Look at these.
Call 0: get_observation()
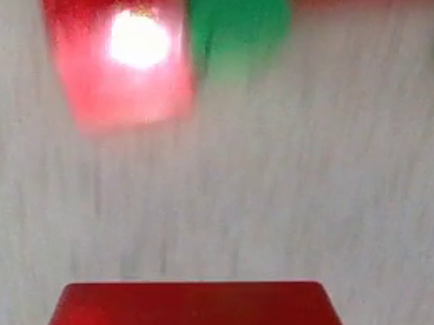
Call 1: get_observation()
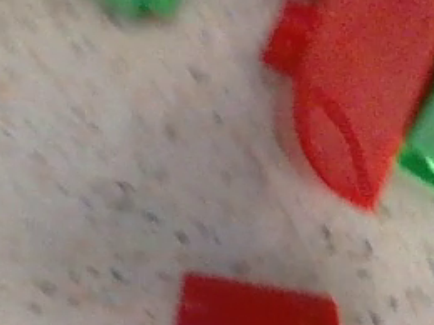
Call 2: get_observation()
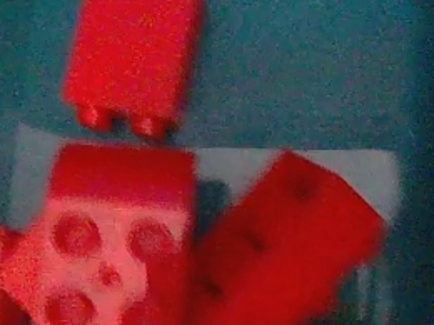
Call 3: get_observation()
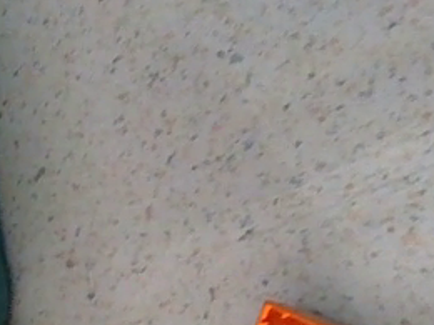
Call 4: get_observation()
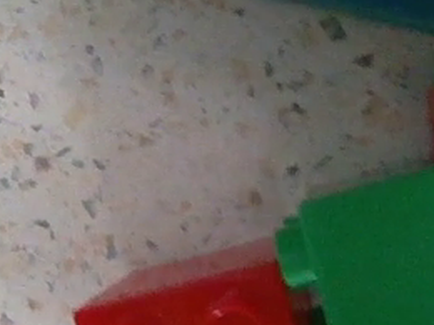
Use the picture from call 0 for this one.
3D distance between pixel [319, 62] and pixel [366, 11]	0.7 inches.
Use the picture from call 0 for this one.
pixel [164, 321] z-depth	2.6 inches.
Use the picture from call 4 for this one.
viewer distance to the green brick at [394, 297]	3.3 inches.
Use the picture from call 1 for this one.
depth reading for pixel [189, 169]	5.3 inches.
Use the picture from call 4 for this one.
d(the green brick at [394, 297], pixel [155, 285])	1.4 inches.
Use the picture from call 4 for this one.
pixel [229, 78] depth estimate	4.7 inches.
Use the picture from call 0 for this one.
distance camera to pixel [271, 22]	6.0 inches.
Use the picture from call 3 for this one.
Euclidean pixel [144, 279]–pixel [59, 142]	3.0 inches.
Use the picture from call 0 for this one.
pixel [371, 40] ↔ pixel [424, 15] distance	0.6 inches.
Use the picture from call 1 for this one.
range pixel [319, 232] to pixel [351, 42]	1.8 inches.
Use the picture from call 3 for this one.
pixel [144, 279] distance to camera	10.3 inches.
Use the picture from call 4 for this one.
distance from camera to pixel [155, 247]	4.8 inches.
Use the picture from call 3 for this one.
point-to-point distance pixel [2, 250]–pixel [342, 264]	6.0 inches.
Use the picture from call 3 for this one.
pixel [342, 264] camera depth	9.2 inches.
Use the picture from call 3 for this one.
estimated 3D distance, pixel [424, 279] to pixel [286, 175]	2.5 inches.
